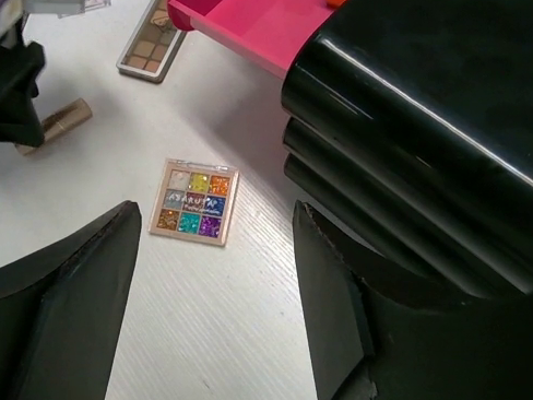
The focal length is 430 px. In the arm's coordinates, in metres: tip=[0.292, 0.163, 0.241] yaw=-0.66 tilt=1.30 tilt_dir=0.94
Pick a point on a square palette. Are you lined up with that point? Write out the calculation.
Square palette: pixel (193, 207)
Spot straight below the gripper: (257, 294)
Offset right in the image ≈ -0.055 m
Offset up in the image ≈ 0.075 m
Image right, in the arm's axes = (cos(yaw), sin(yaw)) = (cos(-0.66), sin(-0.66)) = (0.790, -0.613)
Image up, in the arm's axes = (-sin(yaw), cos(yaw)) = (0.613, 0.790)
Move = offset right × image right + offset up × image up = -0.055 × (0.790, -0.613) + 0.075 × (0.613, 0.790) = (0.003, 0.093) m
Goal = tip + move = (0.292, 0.163) + (0.003, 0.093) = (0.295, 0.256) m
Length of the move = √(0.003² + 0.093²) = 0.093 m
Lined up (within 0.02 m)? 0.093 ≥ 0.02, so no
